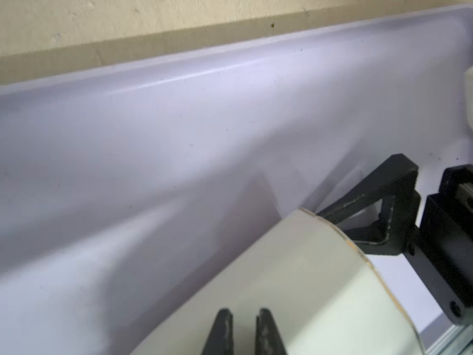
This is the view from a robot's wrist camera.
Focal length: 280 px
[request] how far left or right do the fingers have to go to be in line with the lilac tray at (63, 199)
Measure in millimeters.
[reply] For the lilac tray at (63, 199): 76 millimeters left.
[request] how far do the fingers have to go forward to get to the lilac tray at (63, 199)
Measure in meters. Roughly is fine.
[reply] That'd be 0.03 meters.
